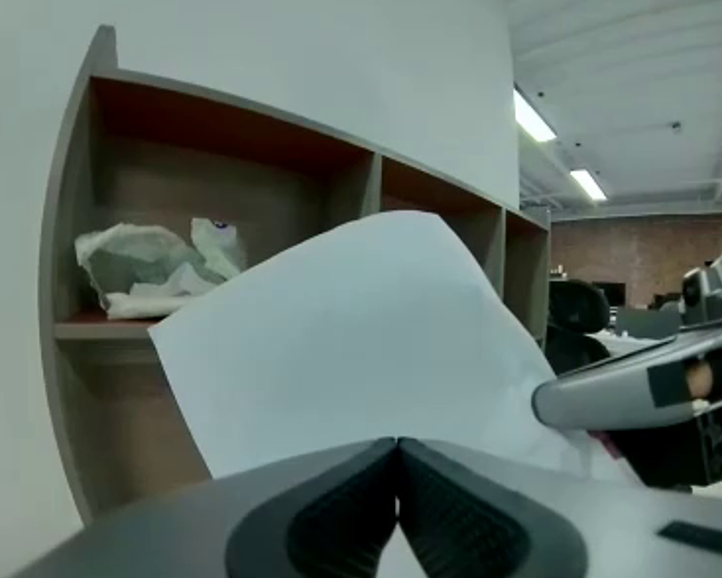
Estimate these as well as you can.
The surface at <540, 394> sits thirteen centimetres from the camera.
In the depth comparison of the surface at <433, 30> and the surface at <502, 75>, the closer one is the surface at <433, 30>.
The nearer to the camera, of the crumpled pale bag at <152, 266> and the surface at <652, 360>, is the surface at <652, 360>.
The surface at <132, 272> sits twenty-three centimetres from the camera.
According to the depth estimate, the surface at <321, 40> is forty-four centimetres from the camera.
